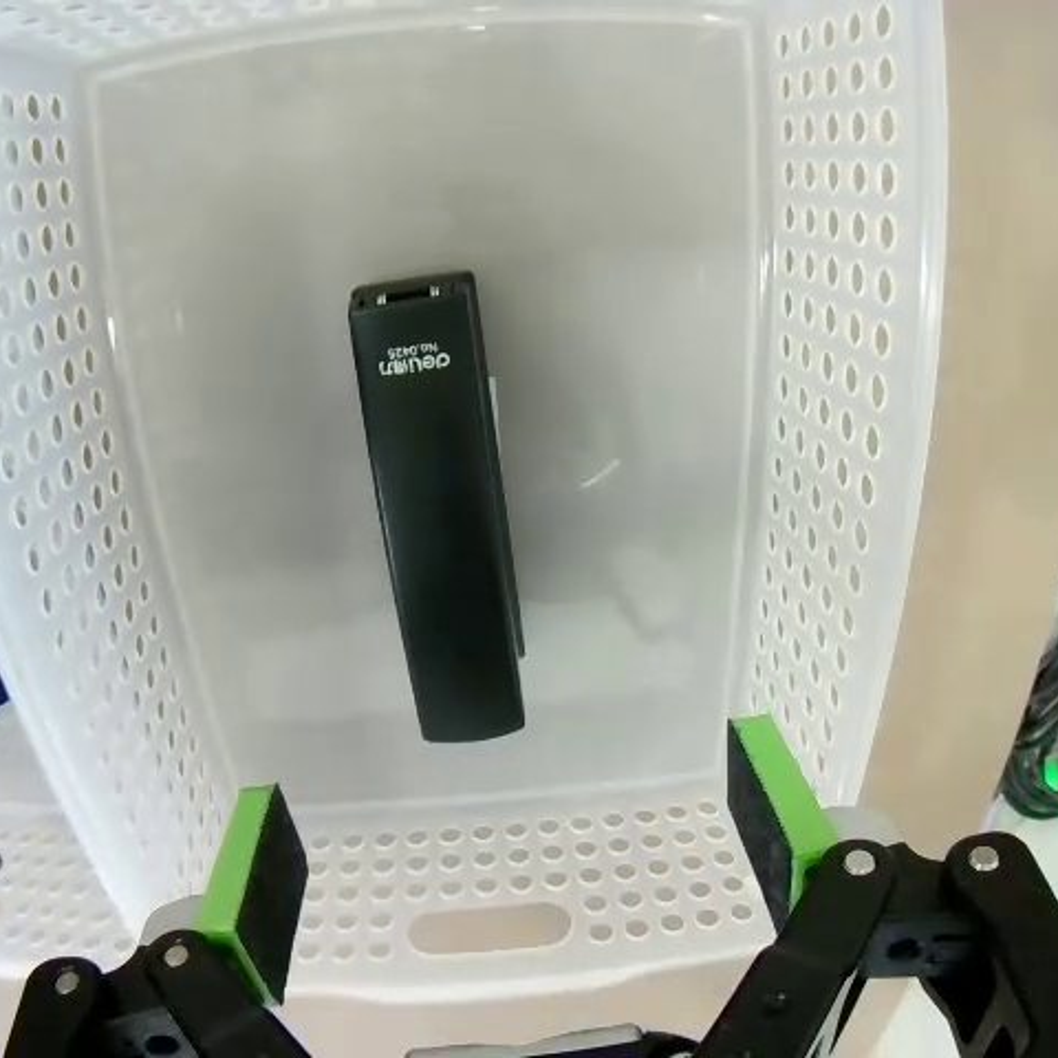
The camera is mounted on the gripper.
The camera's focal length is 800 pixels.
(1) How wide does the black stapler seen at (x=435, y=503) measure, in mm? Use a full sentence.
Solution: The black stapler seen at (x=435, y=503) is roughly 29 mm across.
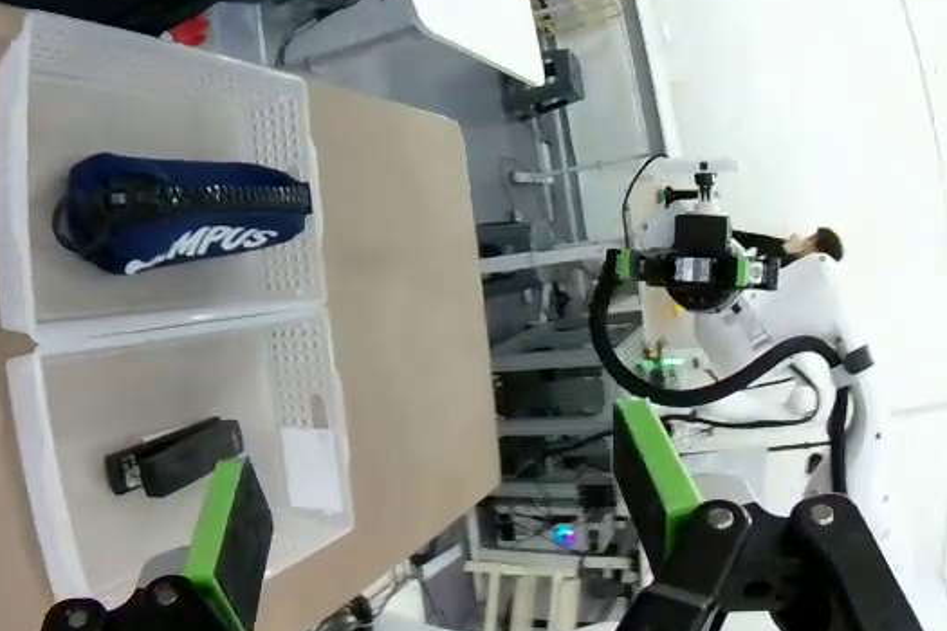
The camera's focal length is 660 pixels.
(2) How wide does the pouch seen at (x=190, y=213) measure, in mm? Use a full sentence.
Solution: The pouch seen at (x=190, y=213) is roughly 82 mm across.
